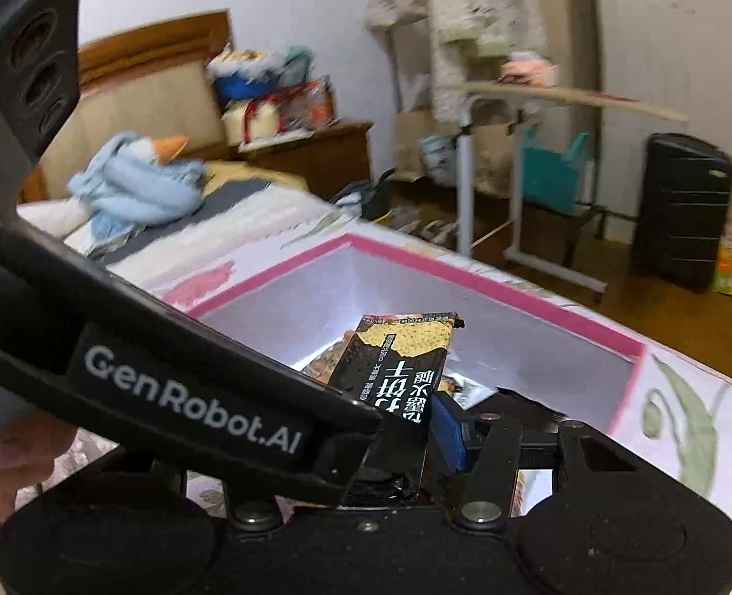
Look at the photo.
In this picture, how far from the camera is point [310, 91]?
1.21m
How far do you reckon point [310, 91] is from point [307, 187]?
0.37m
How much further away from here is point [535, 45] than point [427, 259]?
0.85m
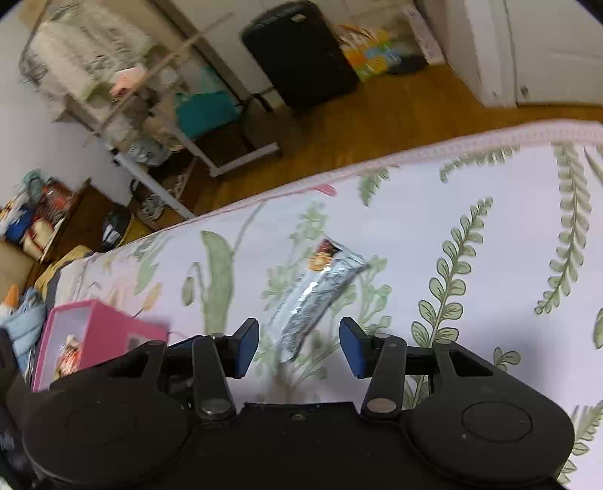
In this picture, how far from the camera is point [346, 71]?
1.10m
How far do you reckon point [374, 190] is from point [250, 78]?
1.41m
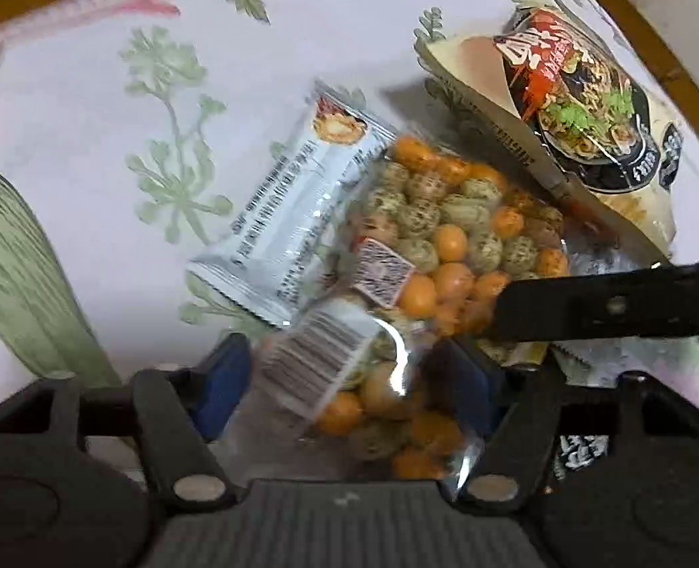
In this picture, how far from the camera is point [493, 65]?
0.20m
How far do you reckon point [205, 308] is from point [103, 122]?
0.10m
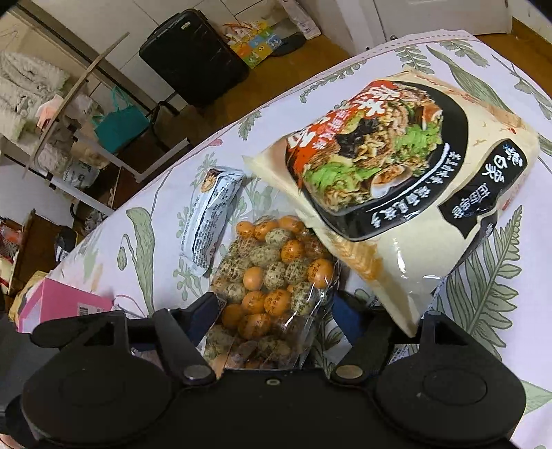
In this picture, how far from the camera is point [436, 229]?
0.09m
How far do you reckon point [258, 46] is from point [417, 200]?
1.50m
